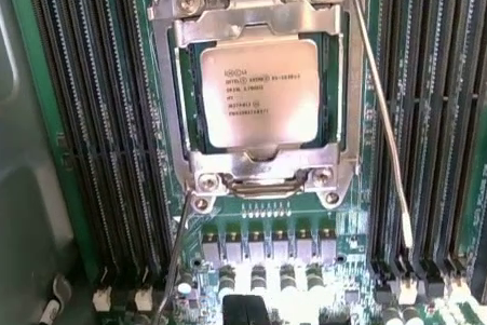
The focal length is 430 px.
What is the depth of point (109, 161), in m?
0.180
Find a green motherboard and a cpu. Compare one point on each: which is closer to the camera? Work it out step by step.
Green motherboard: pixel (298, 227), depth ≈ 18.8 cm
Cpu: pixel (258, 94), depth ≈ 15.7 cm
Compare the depths: 15.7 < 18.8
Answer: cpu
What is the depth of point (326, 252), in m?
0.184
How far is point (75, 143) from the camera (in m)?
0.178
